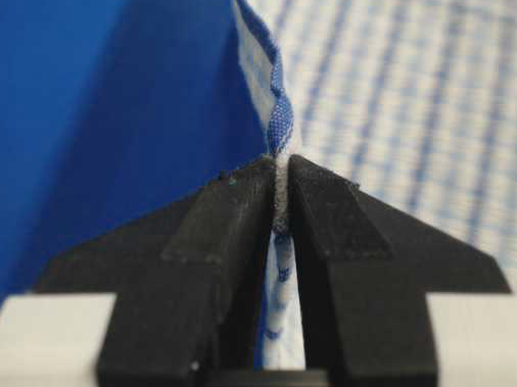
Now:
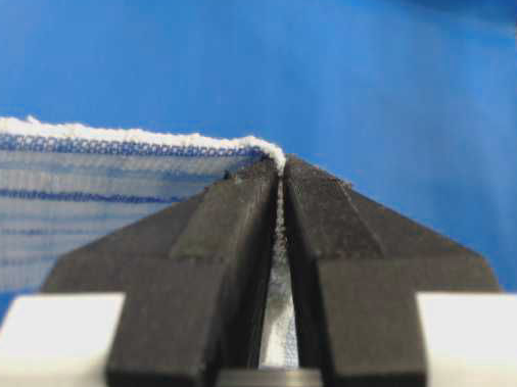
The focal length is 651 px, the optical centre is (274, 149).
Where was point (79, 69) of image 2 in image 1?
out of view
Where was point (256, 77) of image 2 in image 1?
out of view
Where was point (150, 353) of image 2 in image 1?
on the gripper
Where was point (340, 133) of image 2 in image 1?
out of view
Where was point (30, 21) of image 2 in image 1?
out of view
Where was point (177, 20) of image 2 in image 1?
out of view
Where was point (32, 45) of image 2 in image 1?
out of view
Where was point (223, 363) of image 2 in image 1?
on the gripper
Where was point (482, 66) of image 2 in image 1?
out of view
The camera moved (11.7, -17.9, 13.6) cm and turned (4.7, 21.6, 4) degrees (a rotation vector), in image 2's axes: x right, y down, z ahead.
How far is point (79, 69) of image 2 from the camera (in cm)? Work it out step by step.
In image 1: out of view, so can't triangulate
Estimated depth ≈ 32.5 cm
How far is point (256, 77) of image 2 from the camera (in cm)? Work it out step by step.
In image 1: out of view, so can't triangulate
Estimated depth ≈ 36.8 cm
